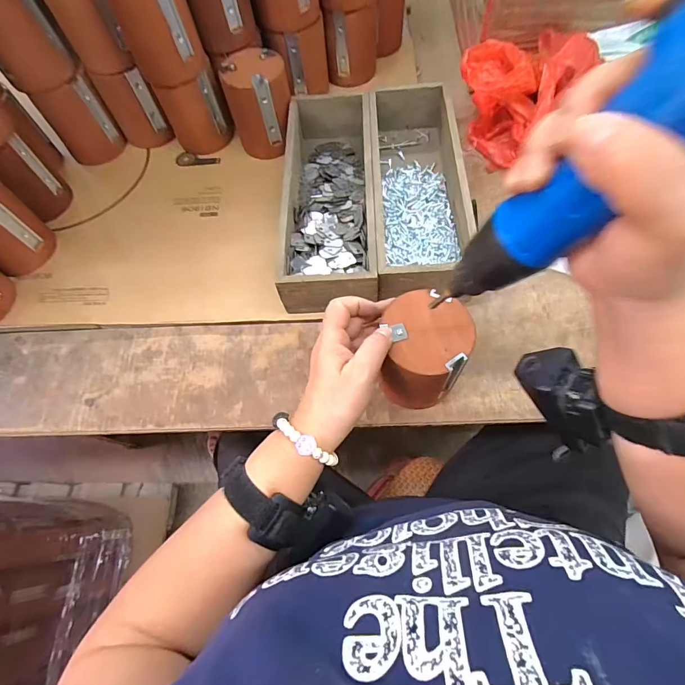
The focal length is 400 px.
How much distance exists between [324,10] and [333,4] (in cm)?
1.4

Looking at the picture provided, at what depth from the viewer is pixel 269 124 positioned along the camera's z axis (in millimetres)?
504

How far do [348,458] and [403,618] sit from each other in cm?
85.4

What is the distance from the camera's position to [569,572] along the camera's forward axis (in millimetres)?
183

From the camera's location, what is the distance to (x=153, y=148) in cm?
56.1

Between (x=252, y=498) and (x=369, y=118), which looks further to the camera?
(x=369, y=118)

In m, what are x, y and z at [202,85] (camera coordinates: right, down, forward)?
(-0.173, -0.317, 0.487)

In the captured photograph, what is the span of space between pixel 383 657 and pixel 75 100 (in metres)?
0.641

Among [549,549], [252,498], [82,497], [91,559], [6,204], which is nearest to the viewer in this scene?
[549,549]

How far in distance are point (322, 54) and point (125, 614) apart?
66.5 centimetres

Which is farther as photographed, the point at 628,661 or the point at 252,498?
the point at 252,498

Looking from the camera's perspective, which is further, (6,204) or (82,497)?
(82,497)

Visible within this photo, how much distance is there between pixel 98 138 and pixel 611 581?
0.692 m

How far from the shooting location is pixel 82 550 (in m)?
0.721

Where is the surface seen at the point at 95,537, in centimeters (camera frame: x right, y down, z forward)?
(-47.5, 37.4, 76.0)

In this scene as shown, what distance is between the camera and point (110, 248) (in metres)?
0.491

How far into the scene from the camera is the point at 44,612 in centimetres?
63.7

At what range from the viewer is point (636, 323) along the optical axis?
0.171 meters

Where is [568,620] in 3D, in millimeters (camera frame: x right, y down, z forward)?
(90, 111, 158)

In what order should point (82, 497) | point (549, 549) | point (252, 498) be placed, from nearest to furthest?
point (549, 549) → point (252, 498) → point (82, 497)

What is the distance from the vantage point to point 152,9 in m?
0.399

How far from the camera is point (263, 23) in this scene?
50.1 centimetres

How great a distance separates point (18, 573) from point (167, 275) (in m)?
0.524
